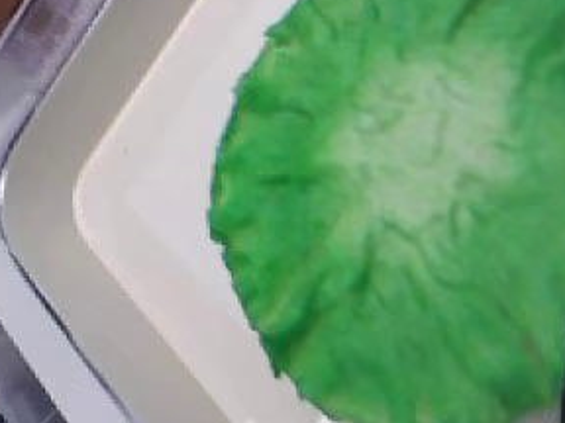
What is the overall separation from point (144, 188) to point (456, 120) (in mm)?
119

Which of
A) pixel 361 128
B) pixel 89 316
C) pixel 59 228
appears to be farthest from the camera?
pixel 59 228

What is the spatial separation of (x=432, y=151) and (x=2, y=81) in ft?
0.601

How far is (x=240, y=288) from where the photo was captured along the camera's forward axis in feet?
0.805

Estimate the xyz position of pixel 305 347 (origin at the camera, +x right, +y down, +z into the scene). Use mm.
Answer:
(5, 33, 234)

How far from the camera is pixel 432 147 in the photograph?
22.4cm

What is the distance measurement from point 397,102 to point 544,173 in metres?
0.041

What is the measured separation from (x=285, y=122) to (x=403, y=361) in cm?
7.0

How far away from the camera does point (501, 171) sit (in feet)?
0.702

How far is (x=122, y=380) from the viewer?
0.272 metres

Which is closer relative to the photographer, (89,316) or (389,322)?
(389,322)

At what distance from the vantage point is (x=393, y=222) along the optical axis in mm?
228

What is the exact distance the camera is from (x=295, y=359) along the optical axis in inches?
9.24

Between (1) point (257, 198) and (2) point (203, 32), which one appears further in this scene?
(2) point (203, 32)

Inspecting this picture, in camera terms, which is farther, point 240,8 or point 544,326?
point 240,8

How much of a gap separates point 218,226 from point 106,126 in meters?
0.080

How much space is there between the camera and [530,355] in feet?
0.673

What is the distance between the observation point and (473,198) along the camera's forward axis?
0.710 feet

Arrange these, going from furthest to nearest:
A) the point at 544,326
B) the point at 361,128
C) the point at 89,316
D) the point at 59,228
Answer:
the point at 59,228
the point at 89,316
the point at 361,128
the point at 544,326

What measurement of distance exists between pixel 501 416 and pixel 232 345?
0.093 metres

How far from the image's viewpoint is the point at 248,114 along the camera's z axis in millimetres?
256

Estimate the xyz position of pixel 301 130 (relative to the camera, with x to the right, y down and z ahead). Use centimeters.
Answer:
(0.5, -2.1, 24.8)

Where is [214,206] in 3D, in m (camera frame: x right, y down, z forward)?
(-0.018, -0.001, 0.256)
